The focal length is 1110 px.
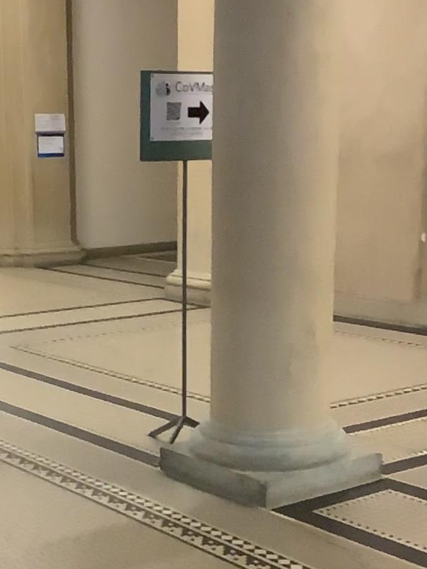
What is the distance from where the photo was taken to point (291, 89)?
15.2 feet

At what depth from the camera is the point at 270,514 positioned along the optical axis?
177 inches

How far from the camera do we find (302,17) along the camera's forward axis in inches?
182

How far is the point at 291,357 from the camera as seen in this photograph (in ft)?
15.8

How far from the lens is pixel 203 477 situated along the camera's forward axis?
4.85m

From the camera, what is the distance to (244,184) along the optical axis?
15.8ft

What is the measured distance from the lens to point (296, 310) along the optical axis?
4786mm

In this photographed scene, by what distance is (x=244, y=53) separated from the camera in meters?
4.70
